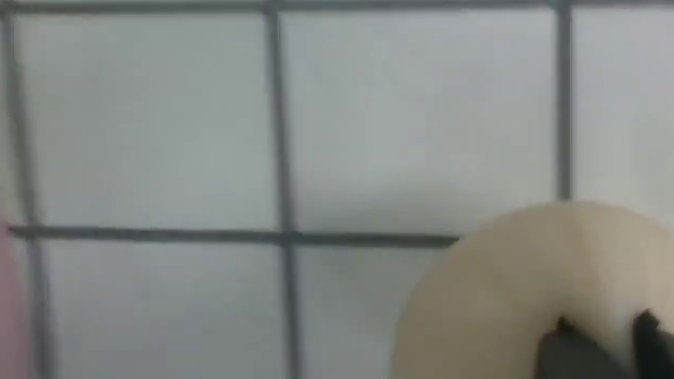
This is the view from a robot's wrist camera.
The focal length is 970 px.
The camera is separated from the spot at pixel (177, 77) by 6.7 in.
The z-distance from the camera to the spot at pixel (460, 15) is 6.6 in.
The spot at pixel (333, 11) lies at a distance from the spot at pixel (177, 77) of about 1.2 in.
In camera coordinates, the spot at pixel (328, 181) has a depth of 6.8 in.
